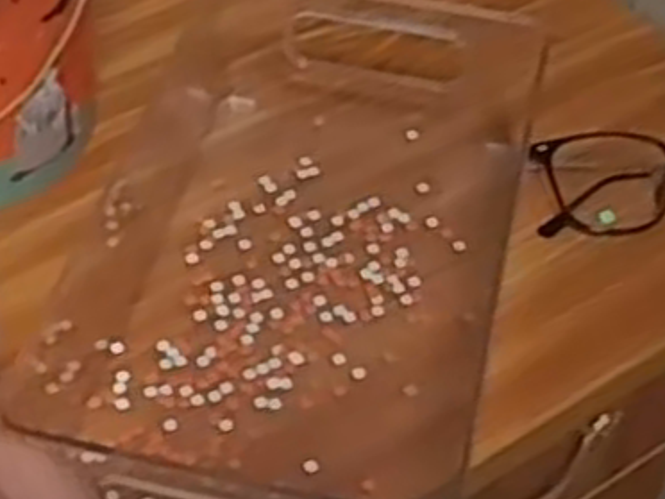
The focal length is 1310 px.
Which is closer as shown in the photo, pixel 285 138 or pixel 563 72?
pixel 285 138

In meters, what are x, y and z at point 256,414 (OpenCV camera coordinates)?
(-0.029, 0.063, 0.496)

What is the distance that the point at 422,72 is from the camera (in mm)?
615

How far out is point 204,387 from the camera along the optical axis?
50.3 cm

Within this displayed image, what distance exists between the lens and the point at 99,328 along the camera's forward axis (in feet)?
1.71

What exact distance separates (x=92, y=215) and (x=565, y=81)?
26.5 cm

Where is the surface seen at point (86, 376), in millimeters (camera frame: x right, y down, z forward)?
(-96, 50, 506)

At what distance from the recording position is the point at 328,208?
57.1 centimetres

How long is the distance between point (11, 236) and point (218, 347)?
0.11 metres

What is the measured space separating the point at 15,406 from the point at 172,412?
0.06 meters

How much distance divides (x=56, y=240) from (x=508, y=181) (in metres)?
0.20

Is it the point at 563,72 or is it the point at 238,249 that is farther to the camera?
the point at 563,72

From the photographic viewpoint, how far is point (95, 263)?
1.783 feet

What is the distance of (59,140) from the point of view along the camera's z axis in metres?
0.57

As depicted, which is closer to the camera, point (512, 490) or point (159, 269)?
point (159, 269)

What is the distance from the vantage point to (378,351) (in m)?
0.52

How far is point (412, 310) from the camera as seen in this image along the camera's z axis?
0.54 metres

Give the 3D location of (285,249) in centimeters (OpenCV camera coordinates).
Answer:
(-2.0, 0.0, 55.3)

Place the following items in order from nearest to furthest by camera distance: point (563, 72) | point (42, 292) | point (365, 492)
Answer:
point (365, 492) < point (42, 292) < point (563, 72)

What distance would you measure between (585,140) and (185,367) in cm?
21.8

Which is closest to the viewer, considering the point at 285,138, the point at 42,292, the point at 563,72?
the point at 42,292

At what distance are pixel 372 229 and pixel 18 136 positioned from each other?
155 mm

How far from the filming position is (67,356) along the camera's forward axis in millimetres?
511
